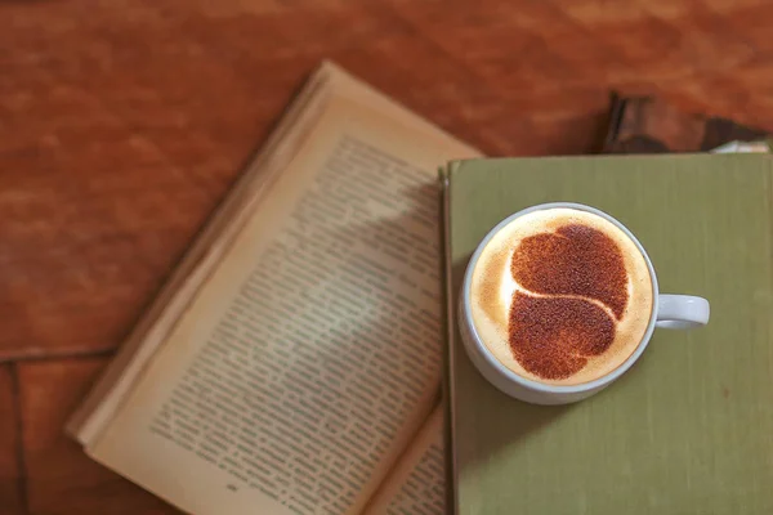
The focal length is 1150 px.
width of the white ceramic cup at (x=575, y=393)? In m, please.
0.088
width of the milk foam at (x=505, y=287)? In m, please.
0.082
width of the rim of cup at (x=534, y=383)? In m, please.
0.086
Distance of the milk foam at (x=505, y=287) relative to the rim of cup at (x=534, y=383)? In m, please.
0.045
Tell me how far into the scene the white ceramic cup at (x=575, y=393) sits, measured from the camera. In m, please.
0.508
